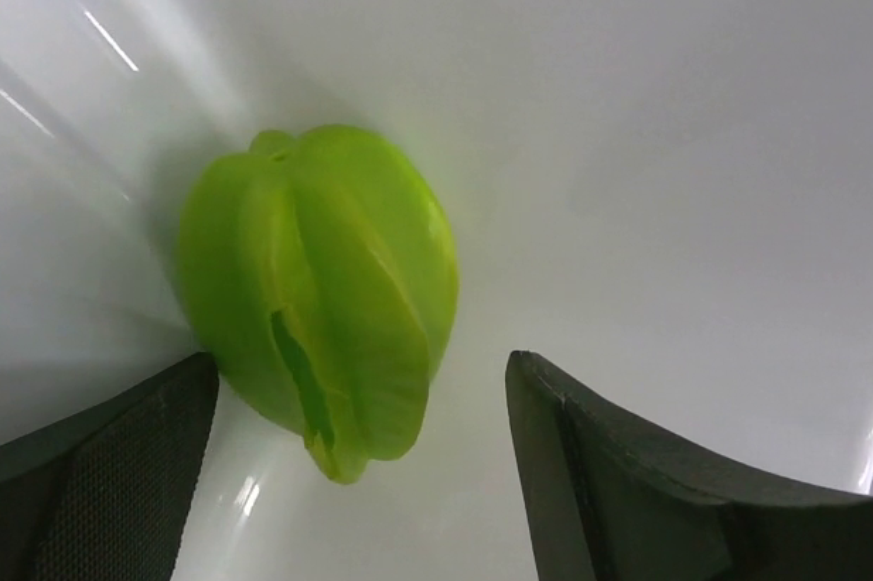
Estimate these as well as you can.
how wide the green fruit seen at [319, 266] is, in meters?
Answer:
around 0.060 meters
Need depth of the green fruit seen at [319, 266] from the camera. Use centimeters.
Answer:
around 10.9 centimeters
